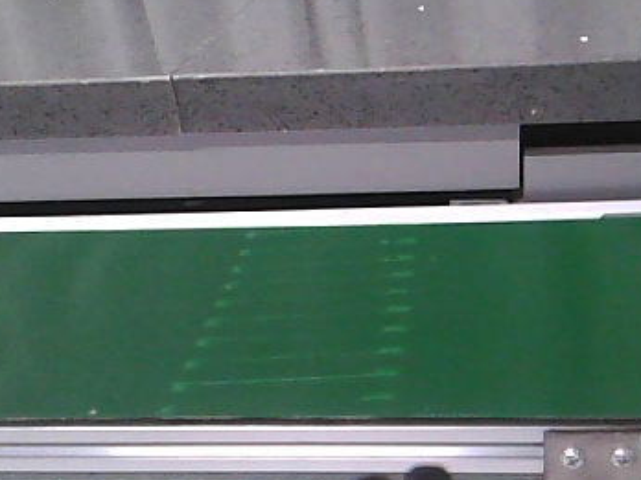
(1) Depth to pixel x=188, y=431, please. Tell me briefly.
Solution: By my estimate, pixel x=188, y=431 is 0.307 m from the camera.
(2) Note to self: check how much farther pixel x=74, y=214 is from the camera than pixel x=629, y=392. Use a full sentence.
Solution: Seen from the camera, pixel x=74, y=214 lies further off than pixel x=629, y=392 by about 0.364 m.
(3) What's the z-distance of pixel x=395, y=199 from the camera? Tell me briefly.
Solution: By my estimate, pixel x=395, y=199 is 0.621 m from the camera.
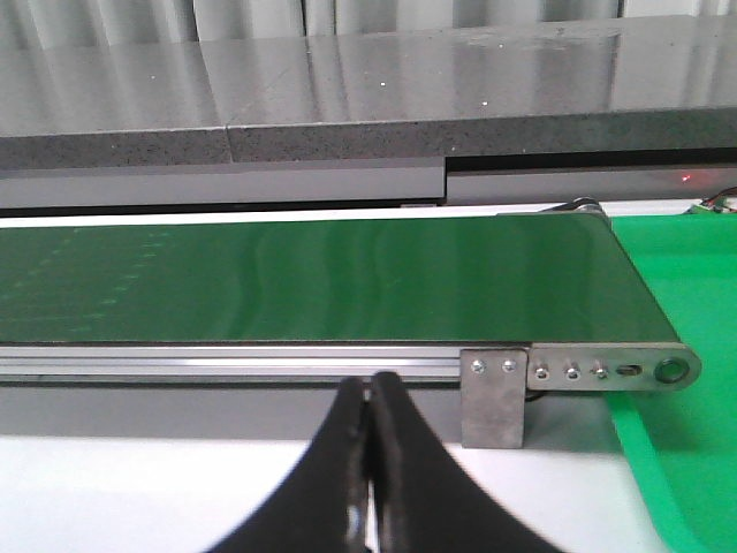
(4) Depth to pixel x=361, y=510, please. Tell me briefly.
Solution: By my estimate, pixel x=361, y=510 is 0.070 m from the camera.
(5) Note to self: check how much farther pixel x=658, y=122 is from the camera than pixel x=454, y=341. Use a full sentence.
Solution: Seen from the camera, pixel x=658, y=122 lies further off than pixel x=454, y=341 by about 0.236 m.
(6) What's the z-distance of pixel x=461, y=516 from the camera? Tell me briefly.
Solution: By my estimate, pixel x=461, y=516 is 0.067 m from the camera.
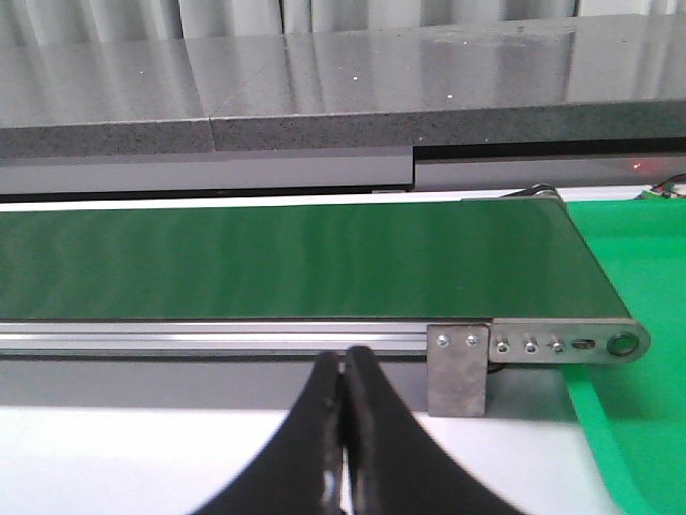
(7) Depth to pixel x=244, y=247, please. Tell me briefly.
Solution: By my estimate, pixel x=244, y=247 is 0.379 m from the camera.
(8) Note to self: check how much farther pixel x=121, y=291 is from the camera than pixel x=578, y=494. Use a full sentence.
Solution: Seen from the camera, pixel x=121, y=291 lies further off than pixel x=578, y=494 by about 0.066 m.
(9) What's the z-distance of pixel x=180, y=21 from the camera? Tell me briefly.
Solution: By my estimate, pixel x=180, y=21 is 1.183 m from the camera.
